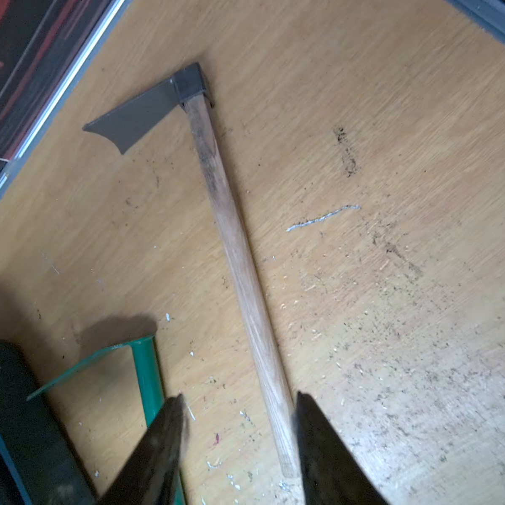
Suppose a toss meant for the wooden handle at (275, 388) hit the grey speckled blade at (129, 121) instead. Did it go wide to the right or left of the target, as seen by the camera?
Left
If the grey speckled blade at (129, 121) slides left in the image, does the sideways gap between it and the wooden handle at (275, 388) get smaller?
No
